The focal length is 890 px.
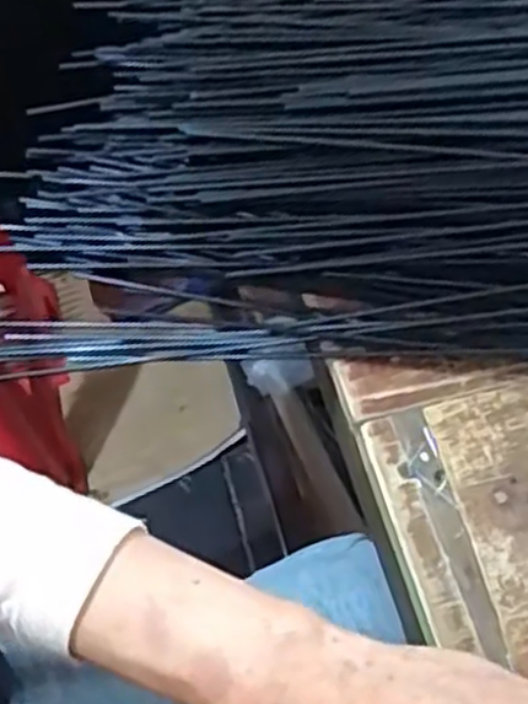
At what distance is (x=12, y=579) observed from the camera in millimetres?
327

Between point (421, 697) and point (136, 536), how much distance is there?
122 millimetres

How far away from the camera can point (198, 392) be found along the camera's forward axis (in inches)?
47.75

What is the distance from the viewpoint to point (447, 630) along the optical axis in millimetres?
339

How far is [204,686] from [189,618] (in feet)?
0.079

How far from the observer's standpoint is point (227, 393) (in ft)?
3.958

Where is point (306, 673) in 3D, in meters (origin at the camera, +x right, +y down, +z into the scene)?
(0.015, 0.114, 0.308)

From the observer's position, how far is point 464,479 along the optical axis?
0.373 m

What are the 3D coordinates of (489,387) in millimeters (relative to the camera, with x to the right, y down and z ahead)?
(102, 17, 396)

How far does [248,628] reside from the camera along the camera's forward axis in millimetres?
317

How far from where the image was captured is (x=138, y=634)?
1.035 ft

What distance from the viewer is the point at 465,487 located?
371 millimetres

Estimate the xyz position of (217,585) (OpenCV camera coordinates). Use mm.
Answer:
(-17, 89, 331)

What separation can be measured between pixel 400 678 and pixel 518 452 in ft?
0.386

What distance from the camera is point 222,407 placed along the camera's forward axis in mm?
1212
